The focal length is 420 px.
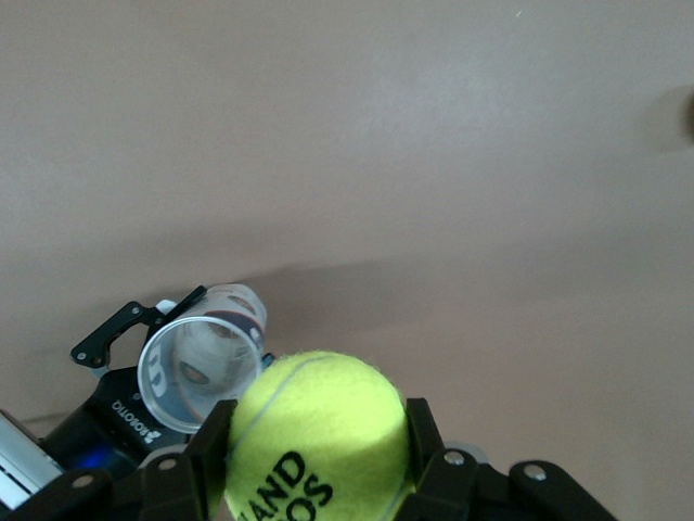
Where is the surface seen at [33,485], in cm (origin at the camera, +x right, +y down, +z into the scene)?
(-19.2, 13.6, 25.3)

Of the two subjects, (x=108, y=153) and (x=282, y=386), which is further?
(x=108, y=153)

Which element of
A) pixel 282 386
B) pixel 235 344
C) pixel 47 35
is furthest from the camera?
pixel 47 35

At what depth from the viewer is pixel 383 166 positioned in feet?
1.475

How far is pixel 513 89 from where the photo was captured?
445 millimetres

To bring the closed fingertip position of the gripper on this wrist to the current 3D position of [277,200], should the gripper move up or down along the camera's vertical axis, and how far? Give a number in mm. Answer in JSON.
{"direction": "up", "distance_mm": 126}

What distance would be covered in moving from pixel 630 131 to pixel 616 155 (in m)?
0.029

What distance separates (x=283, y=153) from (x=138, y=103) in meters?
0.151

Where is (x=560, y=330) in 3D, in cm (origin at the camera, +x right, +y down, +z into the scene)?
(25.6, 8.3, 50.7)

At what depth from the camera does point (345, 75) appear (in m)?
0.428

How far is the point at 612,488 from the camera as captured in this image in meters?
0.563

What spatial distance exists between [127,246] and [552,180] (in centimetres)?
47.0

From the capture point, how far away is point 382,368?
49.8cm

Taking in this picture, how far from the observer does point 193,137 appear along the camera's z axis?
1.401 ft

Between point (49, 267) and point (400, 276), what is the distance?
1.240 feet

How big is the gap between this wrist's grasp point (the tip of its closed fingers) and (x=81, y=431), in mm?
212

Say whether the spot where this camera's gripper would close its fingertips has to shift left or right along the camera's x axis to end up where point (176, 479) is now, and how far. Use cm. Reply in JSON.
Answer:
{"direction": "left", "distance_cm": 3.3}

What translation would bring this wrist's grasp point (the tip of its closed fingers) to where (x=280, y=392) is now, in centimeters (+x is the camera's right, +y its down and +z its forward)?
(-1.1, -1.9, -3.4)

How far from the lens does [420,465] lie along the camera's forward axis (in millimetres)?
121

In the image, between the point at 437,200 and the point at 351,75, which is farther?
the point at 437,200

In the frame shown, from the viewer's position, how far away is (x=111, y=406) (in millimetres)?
291

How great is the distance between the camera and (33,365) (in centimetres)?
46.1

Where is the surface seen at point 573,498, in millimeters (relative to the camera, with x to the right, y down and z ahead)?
(51, 53, 94)

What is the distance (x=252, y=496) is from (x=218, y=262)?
0.360m

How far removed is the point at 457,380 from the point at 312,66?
390 mm

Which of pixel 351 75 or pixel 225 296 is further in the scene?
pixel 351 75

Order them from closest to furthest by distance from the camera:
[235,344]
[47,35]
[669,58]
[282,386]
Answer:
[282,386], [235,344], [47,35], [669,58]
